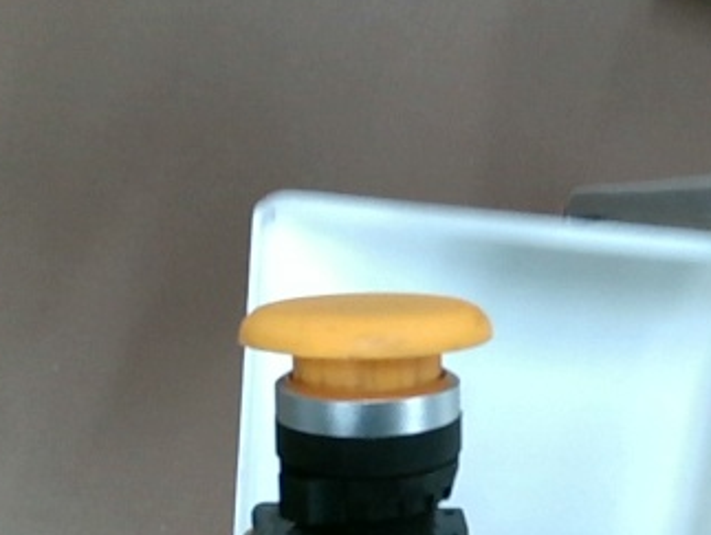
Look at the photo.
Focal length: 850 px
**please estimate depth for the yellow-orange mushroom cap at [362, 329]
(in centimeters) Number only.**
12.6

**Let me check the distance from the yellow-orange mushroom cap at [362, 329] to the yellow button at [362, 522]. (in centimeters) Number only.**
3.0

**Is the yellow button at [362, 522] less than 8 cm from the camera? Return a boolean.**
false

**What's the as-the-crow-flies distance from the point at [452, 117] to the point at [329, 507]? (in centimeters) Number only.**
35.9

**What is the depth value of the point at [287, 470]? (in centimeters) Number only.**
13.1

